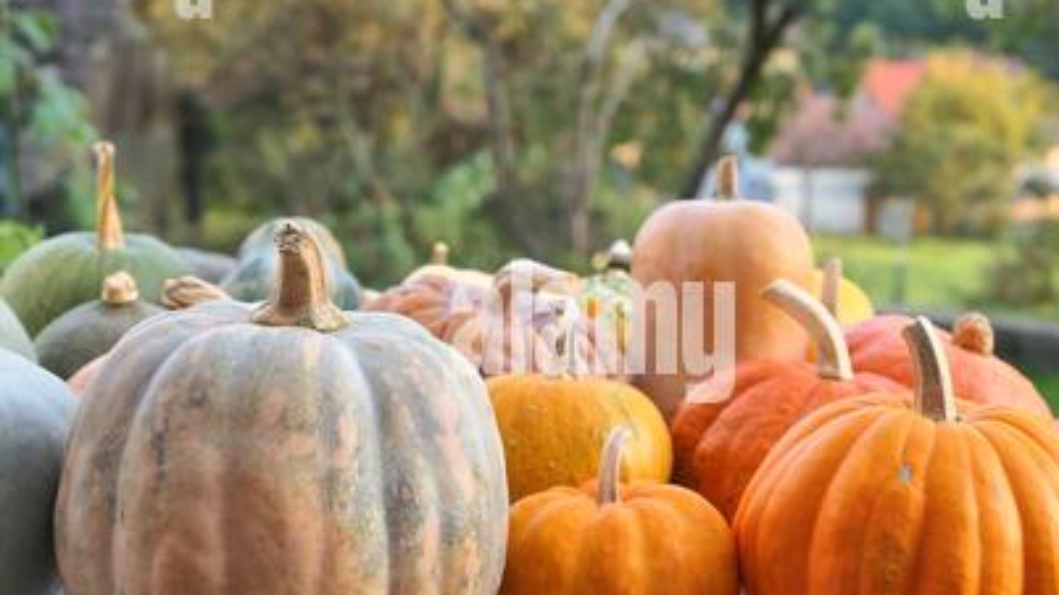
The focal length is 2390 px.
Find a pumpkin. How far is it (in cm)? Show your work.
Position in the image: (283, 506)
Opposite edges: (61, 554), (499, 459)
Size in the image = √((499 - 61)² + (554 - 459)²) = 448 px
Real size ≈ 23.4 cm
Depth = focal length · real size / size in the image = 2390 · 23.4 / 448 = 124.8 cm
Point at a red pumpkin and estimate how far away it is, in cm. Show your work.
Position in the image: (960, 354)
Opposite edges: (846, 333), (1052, 414)
Size in the image = √((1052 - 846)² + (414 - 333)²) = 221 px
Real size ≈ 14.4 cm
Depth = focal length · real size / size in the image = 2390 · 14.4 / 221 = 155.7 cm
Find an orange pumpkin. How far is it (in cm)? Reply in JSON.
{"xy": [925, 546], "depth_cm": 127.8}
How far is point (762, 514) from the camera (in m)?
1.329
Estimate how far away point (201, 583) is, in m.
1.237
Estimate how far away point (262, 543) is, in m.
1.233
